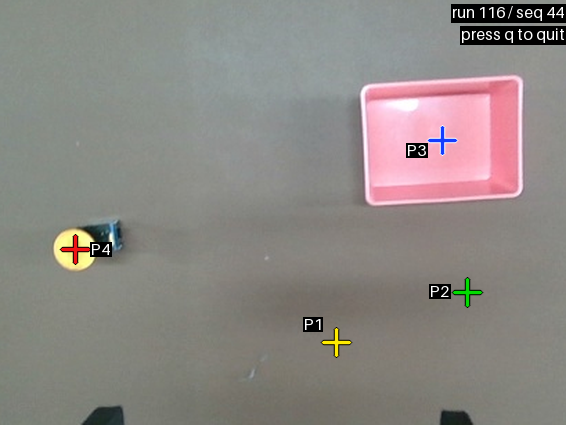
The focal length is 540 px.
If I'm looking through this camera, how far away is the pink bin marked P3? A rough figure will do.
546 mm
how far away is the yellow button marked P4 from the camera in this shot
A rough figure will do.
512 mm
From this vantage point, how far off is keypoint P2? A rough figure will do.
567 mm
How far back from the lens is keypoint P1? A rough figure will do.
586 mm
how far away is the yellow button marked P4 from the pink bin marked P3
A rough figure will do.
375 mm
